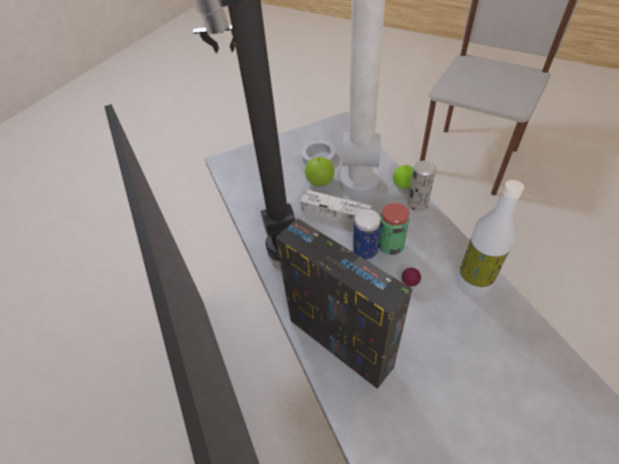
If I drew a straight line from the can at (421,185) to the surface at (541,16), how long would it be? I need it in centimeters.

136

what is distance of the box at (342,300) to the camera
I need it in centimeters.

69

Need depth of the bottle at (490,243) from the camera. I need it in centimeters.

82

